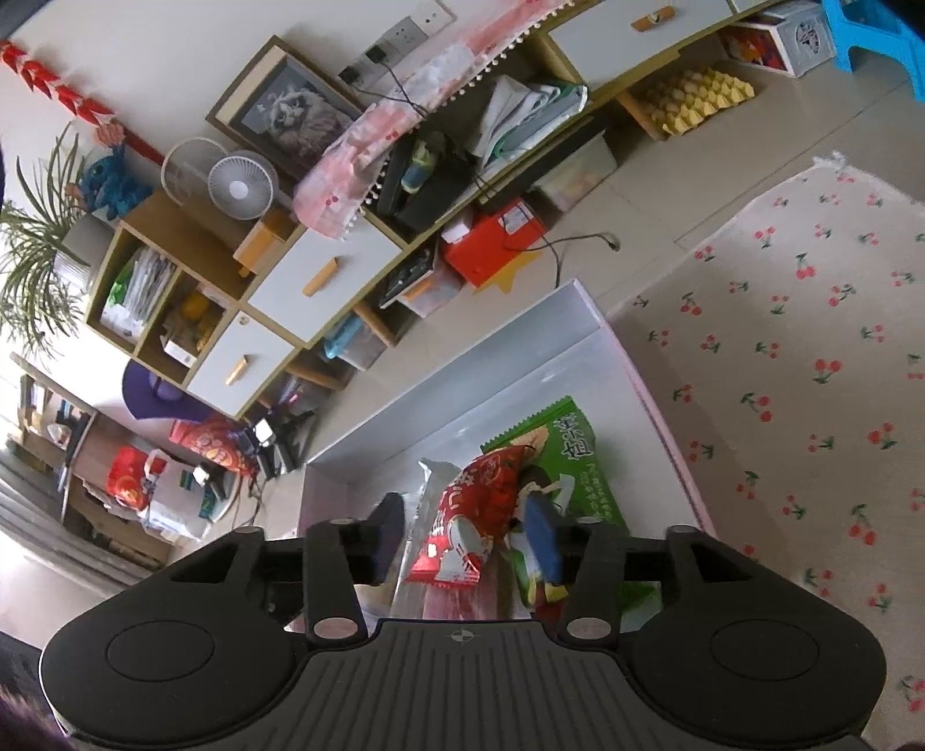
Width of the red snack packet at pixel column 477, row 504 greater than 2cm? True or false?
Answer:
True.
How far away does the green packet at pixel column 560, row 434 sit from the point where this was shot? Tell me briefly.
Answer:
19.9cm from the camera.
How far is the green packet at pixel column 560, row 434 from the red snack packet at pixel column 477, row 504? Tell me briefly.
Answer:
Straight line: 5.2cm.
